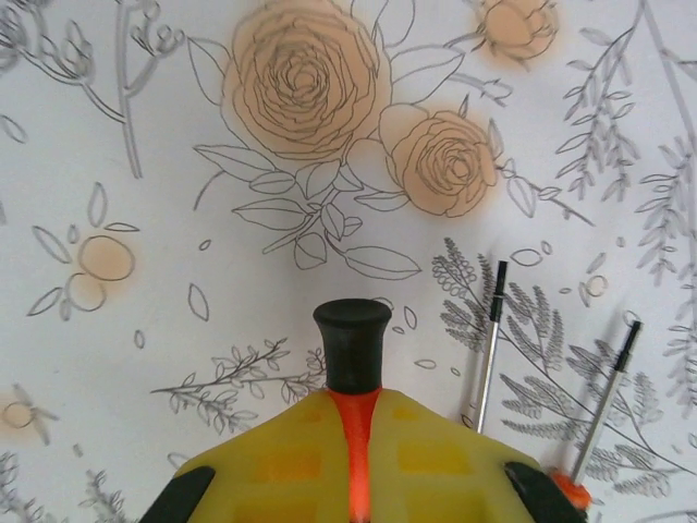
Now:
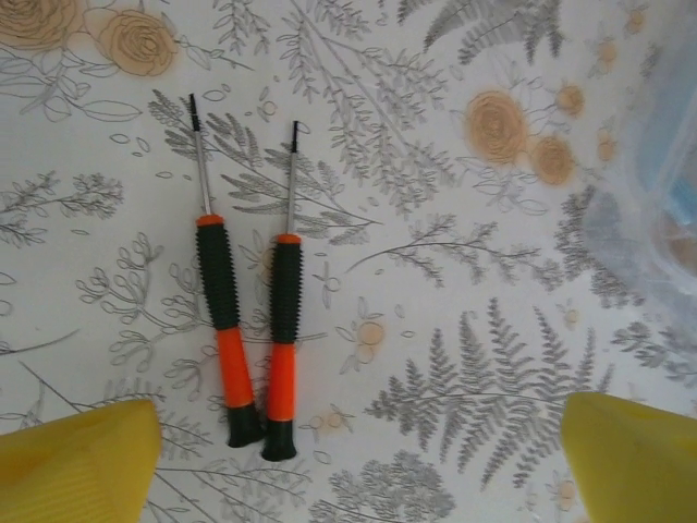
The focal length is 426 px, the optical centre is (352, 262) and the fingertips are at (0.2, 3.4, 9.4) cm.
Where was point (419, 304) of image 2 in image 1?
out of view
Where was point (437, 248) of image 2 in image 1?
out of view
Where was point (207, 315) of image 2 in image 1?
out of view
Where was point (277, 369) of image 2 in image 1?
out of view
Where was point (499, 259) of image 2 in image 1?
out of view
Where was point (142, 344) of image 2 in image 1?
out of view
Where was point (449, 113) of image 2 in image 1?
out of view
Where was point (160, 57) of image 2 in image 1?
[469, 189]
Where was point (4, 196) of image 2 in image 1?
[218, 364]
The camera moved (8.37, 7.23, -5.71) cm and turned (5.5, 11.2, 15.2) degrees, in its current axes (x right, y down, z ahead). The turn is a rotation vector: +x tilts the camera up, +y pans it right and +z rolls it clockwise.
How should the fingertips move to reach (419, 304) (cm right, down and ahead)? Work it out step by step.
Same point in image 1: out of view, so can't triangulate
Estimated depth ~ 21.2 cm
Right of the camera = (x - centre x) * depth / focal length = (419 - 352) * 21.2 / 426 = 3.3 cm
Down from the camera = (y - centre y) * depth / focal length = (304 - 262) * 21.2 / 426 = 2.1 cm
Offset = (right, down, depth) - fingertips = (3.3, 2.1, 21.2) - (0.2, 3.4, 9.4) = (3.1, -1.3, 11.8) cm
Between the fingers? no
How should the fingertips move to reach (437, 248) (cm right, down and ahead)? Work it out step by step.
Same point in image 1: out of view, so can't triangulate
Estimated depth ~ 21.6 cm
Right of the camera = (x - centre x) * depth / focal length = (437 - 352) * 21.6 / 426 = 4.3 cm
Down from the camera = (y - centre y) * depth / focal length = (248 - 262) * 21.6 / 426 = -0.7 cm
Offset = (right, down, depth) - fingertips = (4.3, -0.7, 21.6) - (0.2, 3.4, 9.4) = (4.1, -4.1, 12.2) cm
Between the fingers? no
